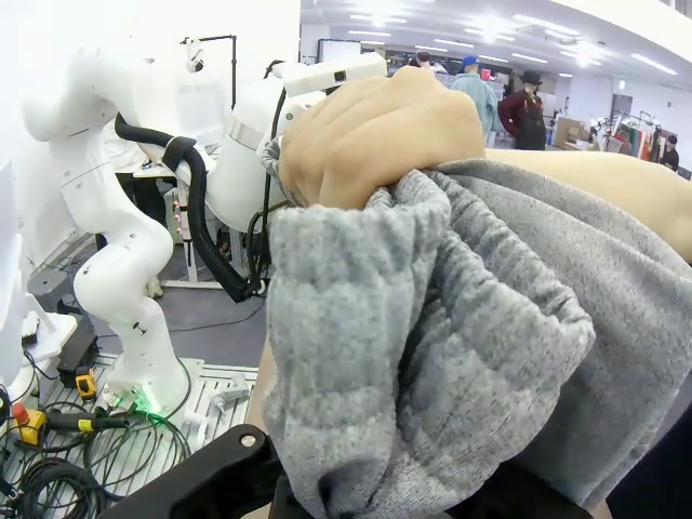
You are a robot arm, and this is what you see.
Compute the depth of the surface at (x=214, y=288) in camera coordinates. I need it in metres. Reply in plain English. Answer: The picture puts the surface at (x=214, y=288) at a depth of 2.51 meters.
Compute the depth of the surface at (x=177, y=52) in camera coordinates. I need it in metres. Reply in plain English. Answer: The picture puts the surface at (x=177, y=52) at a depth of 2.08 meters.
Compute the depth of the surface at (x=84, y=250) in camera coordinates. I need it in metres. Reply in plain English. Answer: The picture puts the surface at (x=84, y=250) at a depth of 2.79 meters.
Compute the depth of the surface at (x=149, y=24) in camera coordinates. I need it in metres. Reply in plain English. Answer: The picture puts the surface at (x=149, y=24) at a depth of 3.11 meters.
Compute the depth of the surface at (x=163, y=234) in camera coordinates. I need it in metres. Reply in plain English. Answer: The picture puts the surface at (x=163, y=234) at a depth of 0.72 meters.
